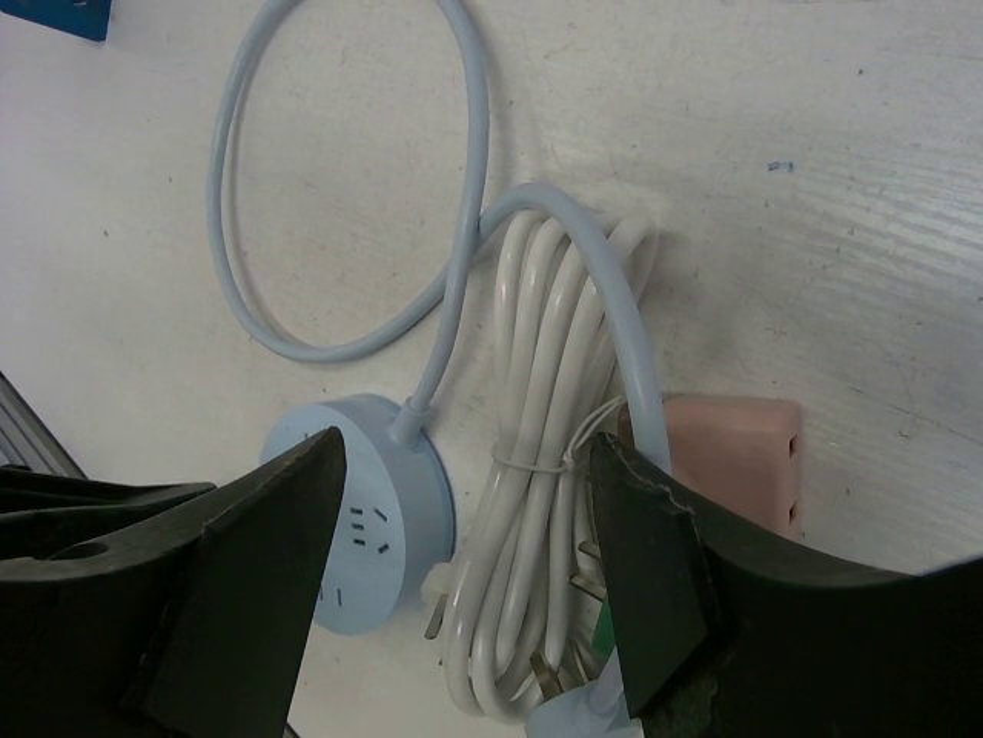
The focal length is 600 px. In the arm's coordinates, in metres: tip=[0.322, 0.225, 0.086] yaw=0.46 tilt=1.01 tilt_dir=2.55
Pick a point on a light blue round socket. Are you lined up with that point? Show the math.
Light blue round socket: at (393, 531)
Spot straight below the gripper: (552, 427)
Offset right in the image ≈ -0.072 m
Offset up in the image ≈ -0.047 m
Image right, in the arm's axes = (cos(yaw), sin(yaw)) = (cos(0.46), sin(0.46)) = (0.896, 0.444)
Image up, in the arm's axes = (-sin(yaw), cos(yaw)) = (-0.444, 0.896)
Move = offset right · image right + offset up · image up = -0.072 · (0.896, 0.444) + (-0.047) · (-0.444, 0.896) = (-0.044, -0.074) m
Target = tip + move = (0.322, 0.225) + (-0.044, -0.074) = (0.278, 0.151) m
Length of the move = √((-0.044)² + (-0.074)²) = 0.086 m
Lined up (within 0.02 m)? 0.086 ≥ 0.02, so no
